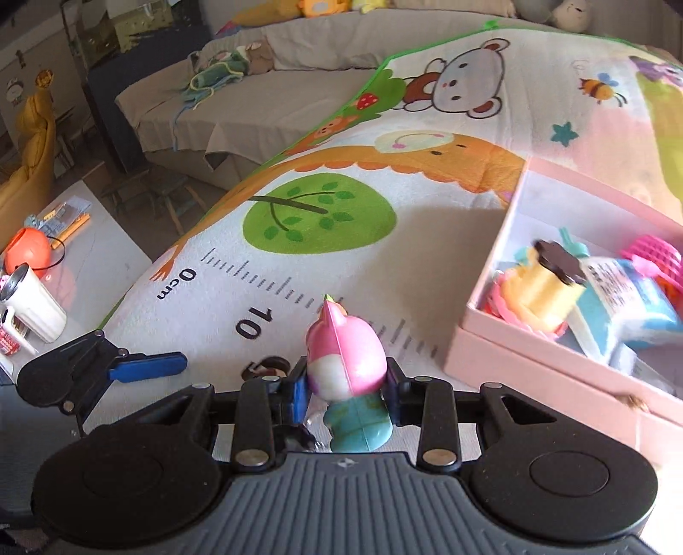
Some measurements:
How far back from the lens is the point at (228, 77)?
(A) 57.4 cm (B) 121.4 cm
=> (B) 121.4 cm
